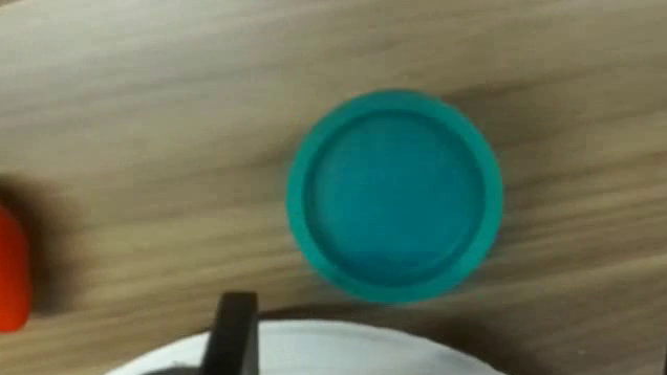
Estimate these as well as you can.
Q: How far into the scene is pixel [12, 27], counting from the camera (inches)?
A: 9.1 inches, roughly.
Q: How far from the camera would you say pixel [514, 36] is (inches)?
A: It's about 8.8 inches away.
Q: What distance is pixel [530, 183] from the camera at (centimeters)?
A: 23.2 centimeters from the camera.
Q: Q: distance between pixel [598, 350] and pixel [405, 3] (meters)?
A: approx 0.124 meters
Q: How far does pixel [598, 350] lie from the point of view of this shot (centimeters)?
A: I'd say 24.3 centimeters.
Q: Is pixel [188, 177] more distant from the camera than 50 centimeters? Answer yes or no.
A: no
